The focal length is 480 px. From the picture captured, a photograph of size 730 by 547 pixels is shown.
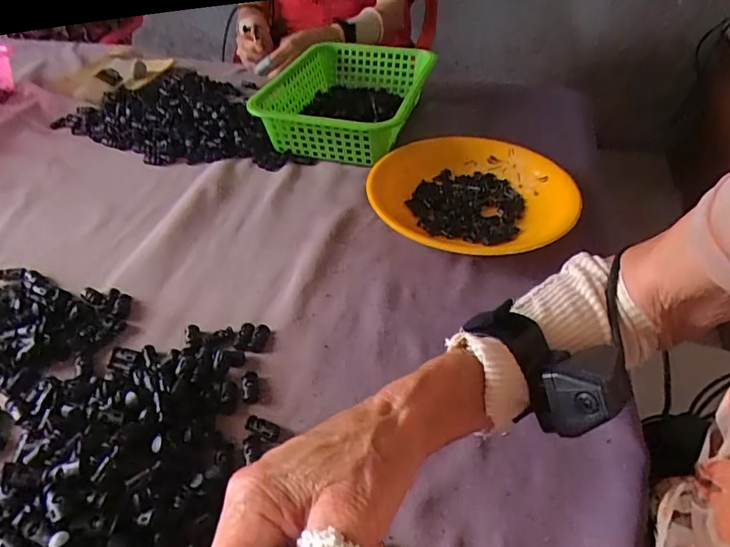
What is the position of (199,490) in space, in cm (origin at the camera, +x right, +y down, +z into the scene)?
(-11.1, 14.5, 32.3)

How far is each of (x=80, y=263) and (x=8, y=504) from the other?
0.923 ft

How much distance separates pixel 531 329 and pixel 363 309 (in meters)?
0.222

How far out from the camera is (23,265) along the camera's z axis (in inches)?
21.16

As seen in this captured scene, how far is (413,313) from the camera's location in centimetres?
48.1

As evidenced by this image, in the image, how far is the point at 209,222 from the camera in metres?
0.590

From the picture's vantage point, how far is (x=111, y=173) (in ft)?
2.239

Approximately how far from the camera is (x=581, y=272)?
33.0 cm

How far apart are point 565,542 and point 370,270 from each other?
306mm

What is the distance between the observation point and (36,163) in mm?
697

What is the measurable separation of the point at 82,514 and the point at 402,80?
791 mm

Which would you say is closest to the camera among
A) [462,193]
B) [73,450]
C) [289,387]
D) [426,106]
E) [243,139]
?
[73,450]

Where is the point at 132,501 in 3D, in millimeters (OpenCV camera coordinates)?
(-151, 148, 312)

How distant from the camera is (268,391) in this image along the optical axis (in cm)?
41.5

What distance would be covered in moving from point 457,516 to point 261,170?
1.671 ft

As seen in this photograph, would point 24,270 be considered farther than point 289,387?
Yes

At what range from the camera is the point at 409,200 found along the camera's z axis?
60.5cm

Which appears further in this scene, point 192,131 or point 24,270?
point 192,131

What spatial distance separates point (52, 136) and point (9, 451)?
1.850 ft

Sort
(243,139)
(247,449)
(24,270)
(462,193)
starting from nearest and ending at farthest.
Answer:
(247,449)
(24,270)
(462,193)
(243,139)

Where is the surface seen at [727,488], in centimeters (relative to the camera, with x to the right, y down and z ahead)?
(17.5, 10.4, 23.3)

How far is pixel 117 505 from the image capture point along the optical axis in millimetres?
309

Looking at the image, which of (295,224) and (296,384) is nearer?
(296,384)
